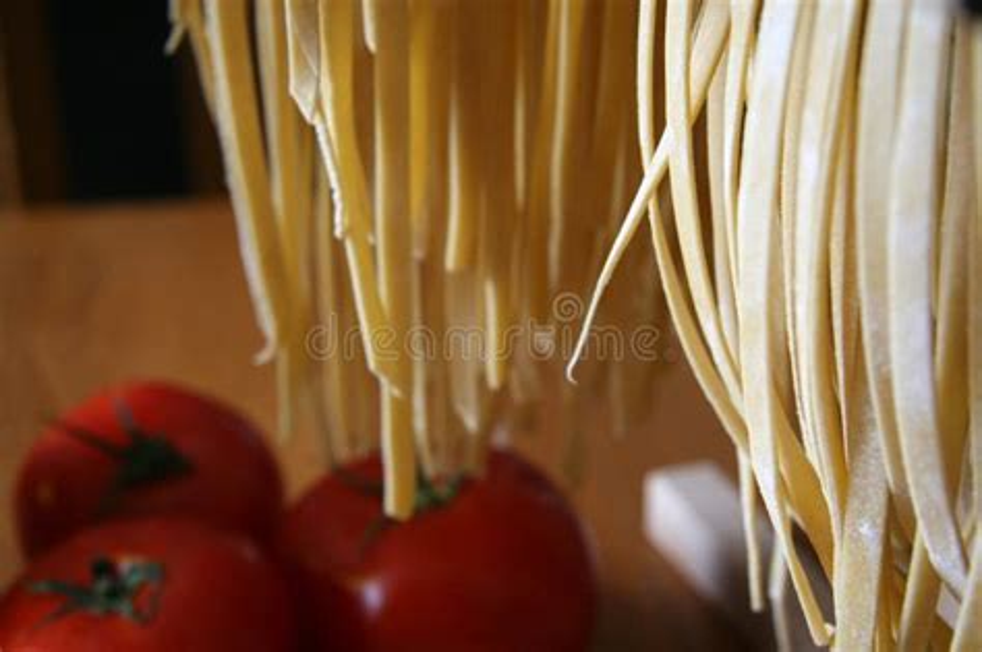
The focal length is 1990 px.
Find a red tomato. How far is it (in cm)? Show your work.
Position in the image: (146, 466)
Endpoints: (19, 477), (272, 458)
Apparent span = √((272 − 19)² + (477 − 458)²) = 254 px
Actual span ≈ 7.4 cm
Distance = focal length × actual span ÷ apparent span = 1990 × 7.4 ÷ 254 = 58.0 cm
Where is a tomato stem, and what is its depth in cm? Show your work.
Position in the image: (133, 456)
Endpoints: (59, 427), (185, 475)
Apparent span = √((185 − 59)² + (475 − 427)²) = 135 px
Actual span ≈ 3.9 cm
Distance = focal length × actual span ÷ apparent span = 1990 × 3.9 ÷ 135 = 57.5 cm
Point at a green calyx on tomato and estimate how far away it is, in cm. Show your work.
Position in the image: (108, 590)
Endpoints: (34, 593), (162, 584)
Apparent span = √((162 − 34)² + (593 − 584)²) = 128 px
Actual span ≈ 3.3 cm
Distance = focal length × actual span ÷ apparent span = 1990 × 3.3 ÷ 128 = 51.3 cm
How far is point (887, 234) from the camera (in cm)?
37.3
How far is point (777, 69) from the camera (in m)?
0.377
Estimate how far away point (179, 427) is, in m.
0.590
